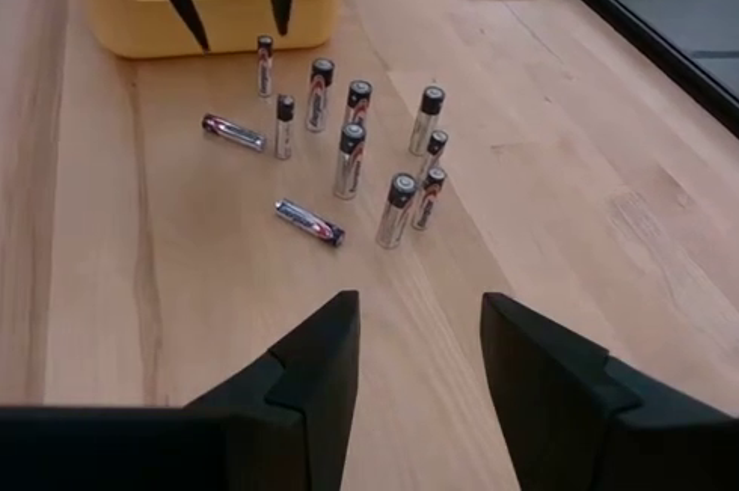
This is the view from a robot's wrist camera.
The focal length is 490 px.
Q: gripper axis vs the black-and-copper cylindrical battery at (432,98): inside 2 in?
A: yes
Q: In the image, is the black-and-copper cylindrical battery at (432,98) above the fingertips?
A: Yes.
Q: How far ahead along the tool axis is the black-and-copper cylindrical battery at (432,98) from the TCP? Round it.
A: Roughly 9 in.
